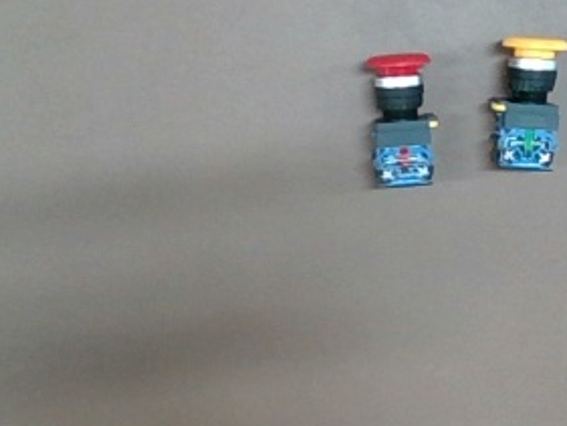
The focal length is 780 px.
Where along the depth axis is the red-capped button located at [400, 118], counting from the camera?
46.9 centimeters
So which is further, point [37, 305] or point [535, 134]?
point [37, 305]
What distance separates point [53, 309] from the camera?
52.9 centimeters
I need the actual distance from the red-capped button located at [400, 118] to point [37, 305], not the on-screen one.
26.8 centimeters
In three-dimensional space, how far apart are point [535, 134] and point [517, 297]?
11.4 centimeters
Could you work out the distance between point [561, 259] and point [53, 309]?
33.7 centimeters
